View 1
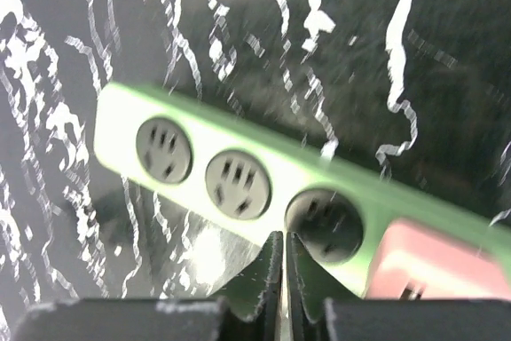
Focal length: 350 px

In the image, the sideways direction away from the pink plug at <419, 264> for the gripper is left.
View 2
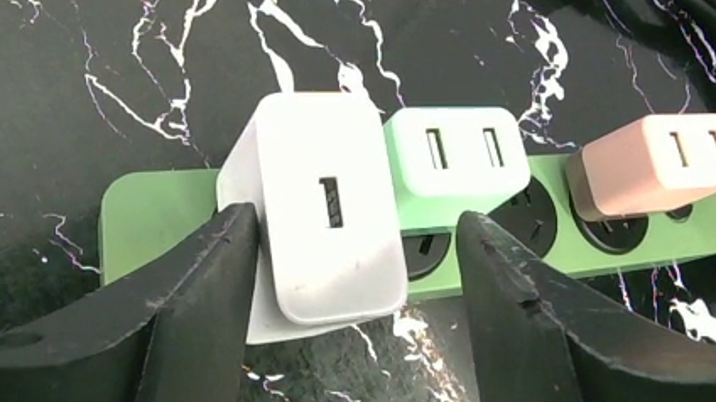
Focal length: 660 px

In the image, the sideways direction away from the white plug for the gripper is right.
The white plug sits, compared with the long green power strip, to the right in the photo.
